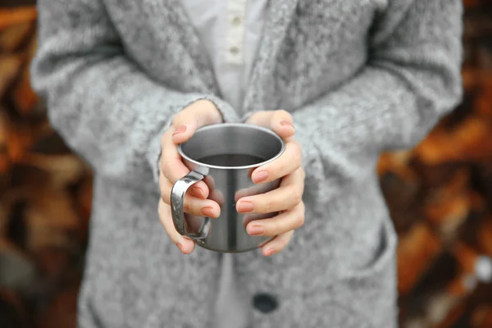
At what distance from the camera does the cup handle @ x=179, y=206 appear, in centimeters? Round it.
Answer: 53
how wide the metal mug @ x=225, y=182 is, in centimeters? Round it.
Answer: 7
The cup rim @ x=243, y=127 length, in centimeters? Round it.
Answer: 8
